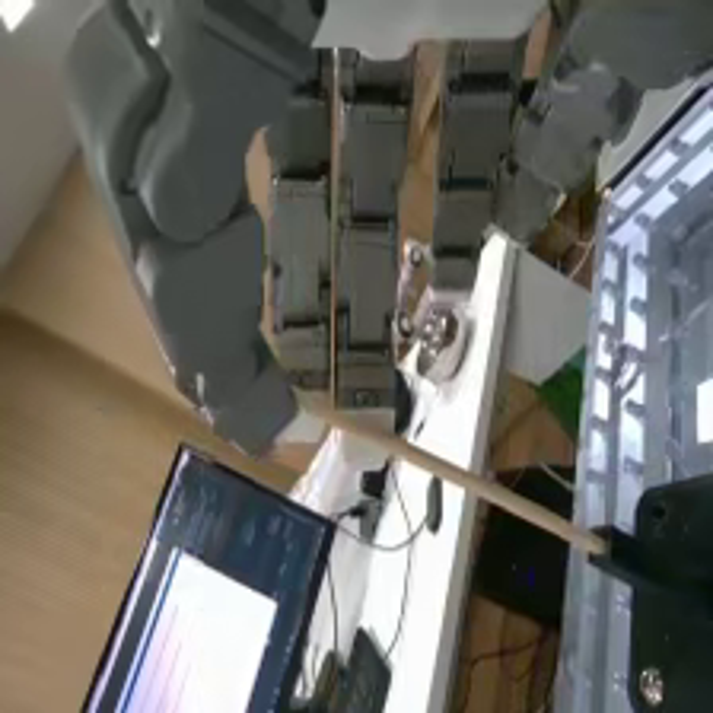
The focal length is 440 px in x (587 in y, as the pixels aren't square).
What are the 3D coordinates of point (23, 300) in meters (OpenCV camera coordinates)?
(-1.799, -0.218, 2.305)

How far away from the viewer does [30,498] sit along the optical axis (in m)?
2.182

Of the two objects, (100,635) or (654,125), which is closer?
(654,125)

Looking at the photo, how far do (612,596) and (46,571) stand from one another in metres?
2.646

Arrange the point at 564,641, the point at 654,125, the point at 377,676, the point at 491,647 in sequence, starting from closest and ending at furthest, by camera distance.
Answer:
the point at 564,641 < the point at 654,125 < the point at 377,676 < the point at 491,647

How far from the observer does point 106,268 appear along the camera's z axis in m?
2.412

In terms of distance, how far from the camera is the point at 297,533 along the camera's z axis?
0.814 metres

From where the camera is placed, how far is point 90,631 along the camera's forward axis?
212.2 cm

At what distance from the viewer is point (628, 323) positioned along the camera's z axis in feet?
0.844

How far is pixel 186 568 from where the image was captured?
0.796 metres

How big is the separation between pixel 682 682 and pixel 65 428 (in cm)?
271.3

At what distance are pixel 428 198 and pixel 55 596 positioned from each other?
9.628ft

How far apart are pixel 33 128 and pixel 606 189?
281.0 centimetres

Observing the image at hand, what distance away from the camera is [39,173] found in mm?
2373

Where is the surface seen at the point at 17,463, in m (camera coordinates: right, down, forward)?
(-1.755, 0.416, 2.208)

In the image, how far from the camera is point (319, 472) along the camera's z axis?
2.962ft

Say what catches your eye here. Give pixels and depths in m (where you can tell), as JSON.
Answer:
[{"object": "light wooden chopstick", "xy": [463, 475]}, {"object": "monitor", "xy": [208, 590], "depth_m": 0.788}, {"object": "black fixture", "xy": [660, 558], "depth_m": 0.155}]

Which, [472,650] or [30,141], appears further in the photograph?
[30,141]
